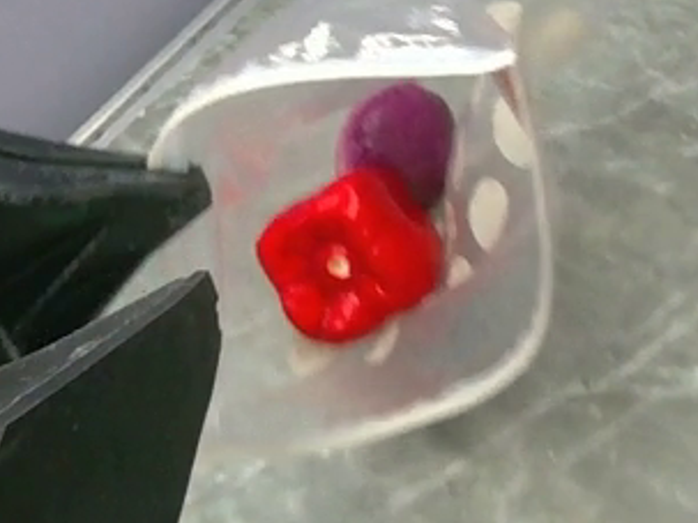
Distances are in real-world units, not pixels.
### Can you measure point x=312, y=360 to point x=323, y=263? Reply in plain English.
About 4.6 cm apart.

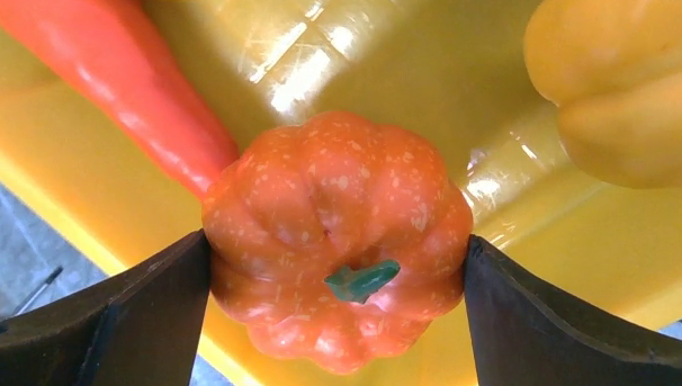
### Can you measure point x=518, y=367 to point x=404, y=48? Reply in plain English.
About 11.6 cm apart.

